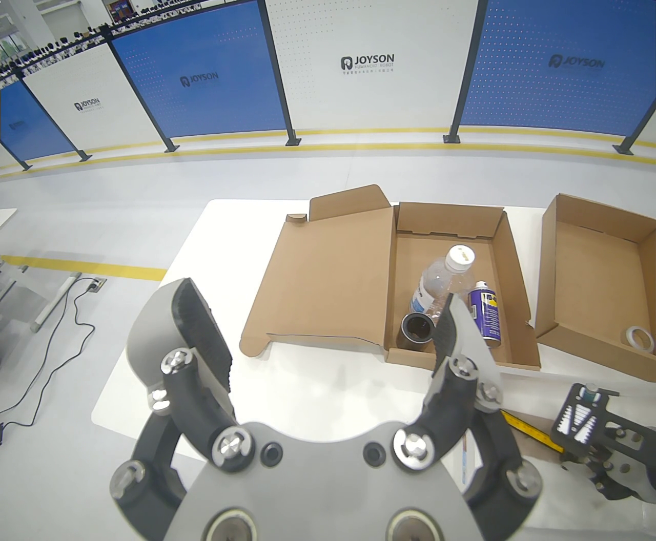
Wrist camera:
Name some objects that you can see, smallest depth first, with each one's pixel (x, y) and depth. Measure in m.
1. clear plastic bottle: [450, 273]; 0.311 m
2. yellow measuring stick: [515, 422]; 0.336 m
3. black cylindrical cup: [416, 330]; 0.378 m
4. blue spray can: [484, 306]; 0.398 m
5. open cardboard box: [346, 274]; 0.466 m

